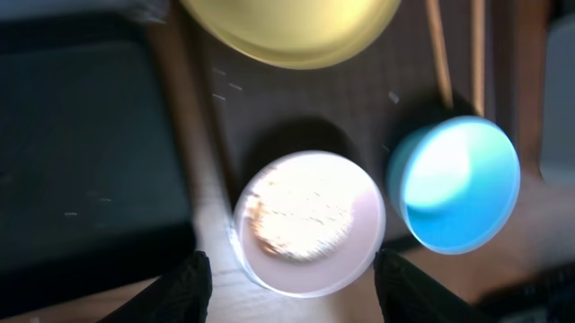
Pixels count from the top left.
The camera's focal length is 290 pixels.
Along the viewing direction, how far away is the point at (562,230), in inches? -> Estimated at 14.0 inches.
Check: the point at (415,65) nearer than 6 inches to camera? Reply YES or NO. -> NO
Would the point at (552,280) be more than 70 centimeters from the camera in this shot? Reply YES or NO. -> NO
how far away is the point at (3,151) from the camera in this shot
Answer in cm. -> 21.2 centimeters from the camera.
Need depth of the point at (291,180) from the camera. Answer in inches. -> The depth is 10.1 inches.
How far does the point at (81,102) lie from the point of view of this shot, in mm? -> Approximately 217 millimeters.
